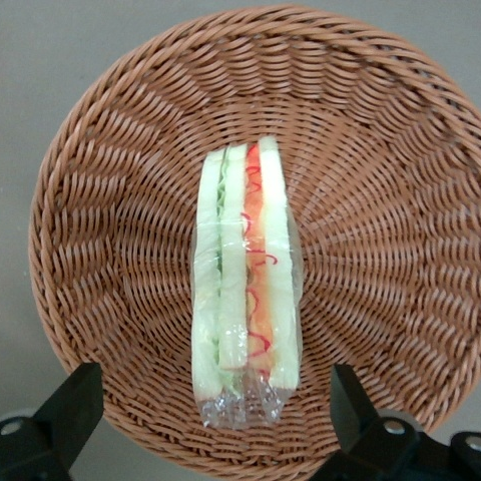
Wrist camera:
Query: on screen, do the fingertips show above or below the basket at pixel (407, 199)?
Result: The fingertips appear below the basket at pixel (407, 199) in the picture.
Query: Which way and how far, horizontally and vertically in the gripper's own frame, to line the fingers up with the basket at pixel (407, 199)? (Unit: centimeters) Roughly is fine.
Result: Go 12 centimeters right and 7 centimeters up.
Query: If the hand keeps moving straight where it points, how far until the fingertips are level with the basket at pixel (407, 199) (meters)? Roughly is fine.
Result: That'd be 0.11 meters.
